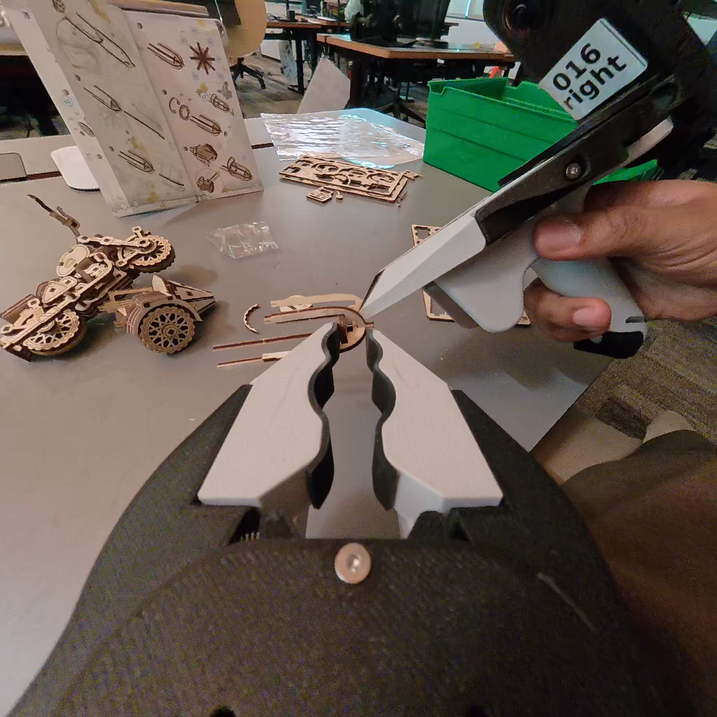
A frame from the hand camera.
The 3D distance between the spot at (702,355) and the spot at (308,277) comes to 1.853 m.
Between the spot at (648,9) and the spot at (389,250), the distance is 0.223 m.
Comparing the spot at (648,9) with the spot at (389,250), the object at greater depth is the spot at (389,250).
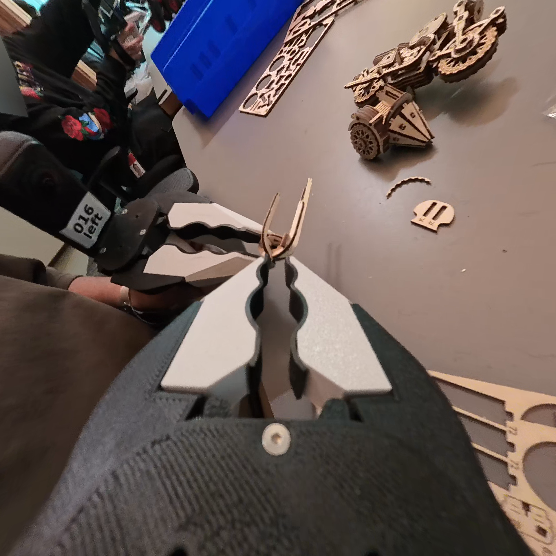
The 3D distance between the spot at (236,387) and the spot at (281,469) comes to 0.027 m.
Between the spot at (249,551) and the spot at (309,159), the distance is 0.305 m.
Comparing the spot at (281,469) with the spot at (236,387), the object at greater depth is the spot at (236,387).
